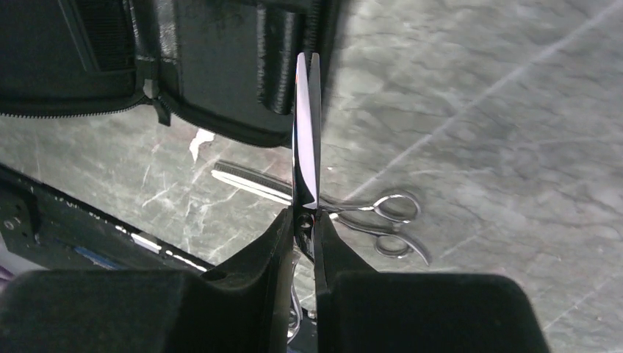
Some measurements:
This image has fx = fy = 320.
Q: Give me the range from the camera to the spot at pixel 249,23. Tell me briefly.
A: 17.0 cm, roughly.
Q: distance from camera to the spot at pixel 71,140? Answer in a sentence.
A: The depth is 25.6 cm.
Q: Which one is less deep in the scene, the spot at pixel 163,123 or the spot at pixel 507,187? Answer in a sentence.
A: I'd say the spot at pixel 507,187.
